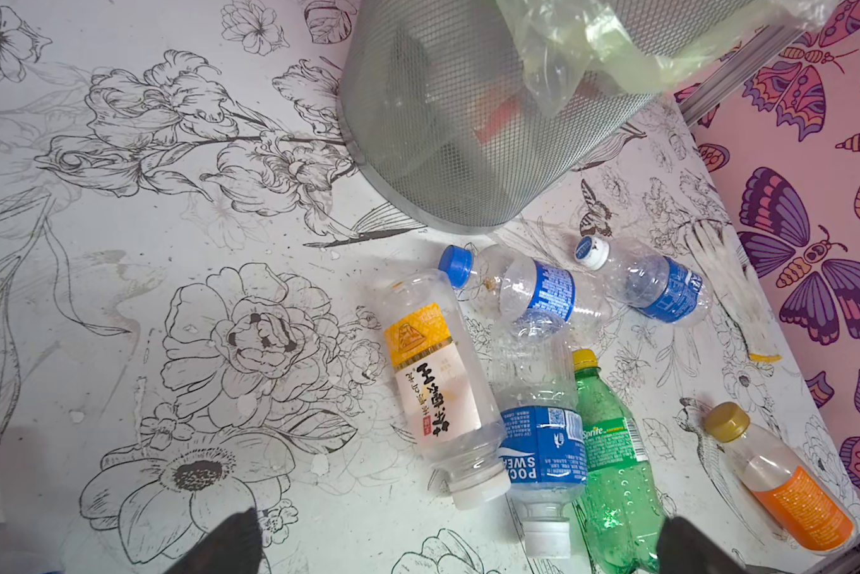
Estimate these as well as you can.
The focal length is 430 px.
The lime-green label located at <614, 439> is the target; the vertical direction the white cap located at <546, 534> needs to travel in the image is up.
Seen from the camera, the offset of the dark blue label located at <542, 450> from the green bottle located at <617, 507> is 2.4in left, 1.9in up and 1.0in back.
Increasing the gripper's distance from the white cap located at <546, 534> requires a lateral move to the left.
